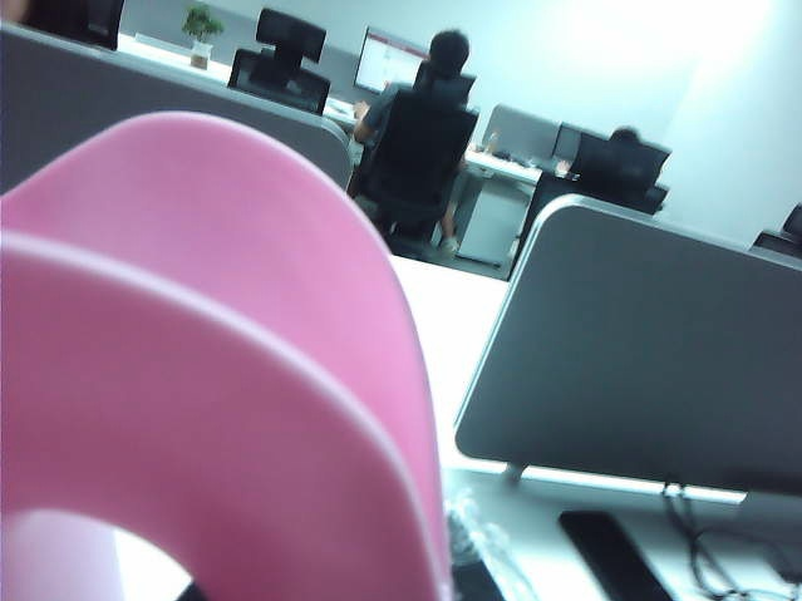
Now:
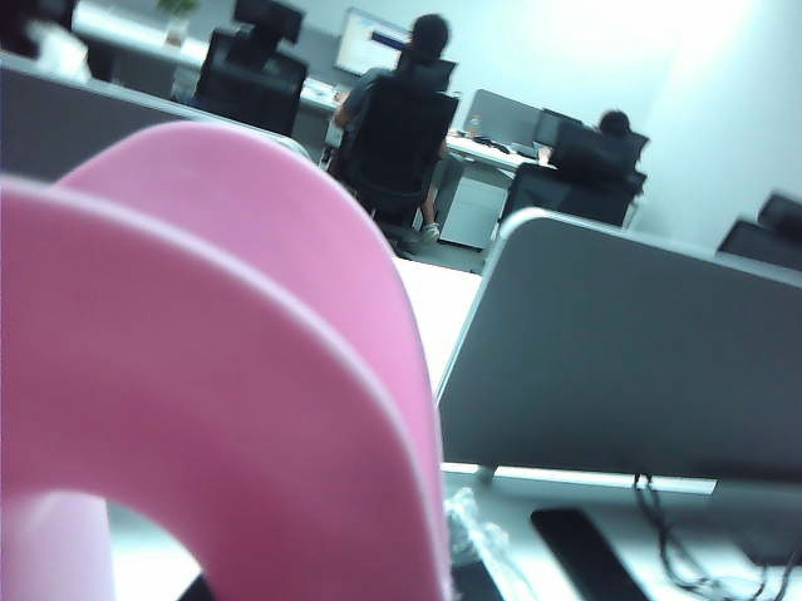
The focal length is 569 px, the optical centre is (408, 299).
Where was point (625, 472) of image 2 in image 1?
[655, 478]
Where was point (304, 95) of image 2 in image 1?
[326, 113]
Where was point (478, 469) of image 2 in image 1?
[507, 469]
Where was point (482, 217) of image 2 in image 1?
[501, 233]
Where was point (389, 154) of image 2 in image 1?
[408, 169]
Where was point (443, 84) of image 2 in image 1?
[463, 99]
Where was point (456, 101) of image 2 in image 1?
[475, 115]
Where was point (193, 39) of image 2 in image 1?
[217, 62]
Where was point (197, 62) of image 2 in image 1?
[222, 82]
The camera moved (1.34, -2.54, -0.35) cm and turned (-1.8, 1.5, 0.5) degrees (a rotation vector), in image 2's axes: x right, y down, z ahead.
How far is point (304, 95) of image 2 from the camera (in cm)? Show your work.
In image 1: (326, 113)
Lens distortion: small
Without the rotation = (326, 113) rotated by (1.8, -1.5, -0.5) degrees = (308, 93)
Shift in x = 308 - 304 = 4 px, too small to triangulate
Depth ≈ 329.1 cm
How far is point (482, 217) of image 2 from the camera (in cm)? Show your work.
In image 1: (501, 233)
Lens distortion: small
Without the rotation = (501, 233) rotated by (1.8, -1.5, -0.5) degrees = (485, 214)
Shift in x = 485 - 482 = 3 px, too small to triangulate
Depth ≈ 401.9 cm
